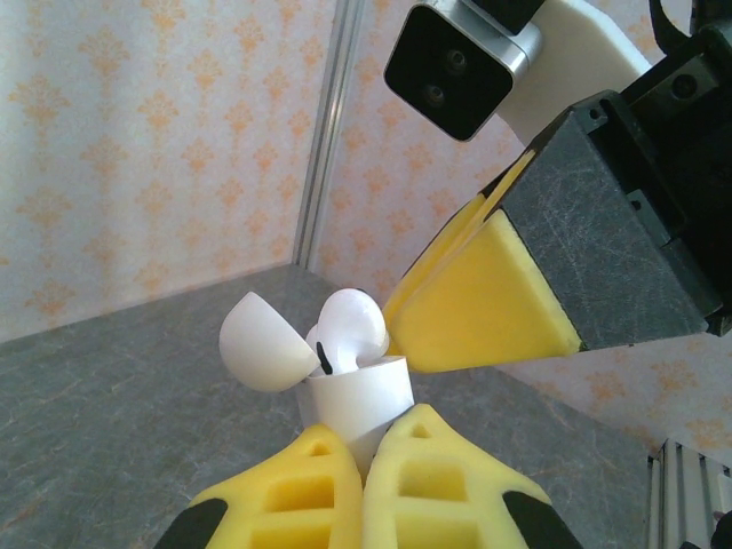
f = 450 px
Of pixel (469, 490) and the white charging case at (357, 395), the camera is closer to pixel (469, 490).
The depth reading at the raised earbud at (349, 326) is 0.095 meters.
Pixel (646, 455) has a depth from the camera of 0.623 meters.
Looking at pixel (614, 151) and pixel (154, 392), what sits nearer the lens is pixel (614, 151).
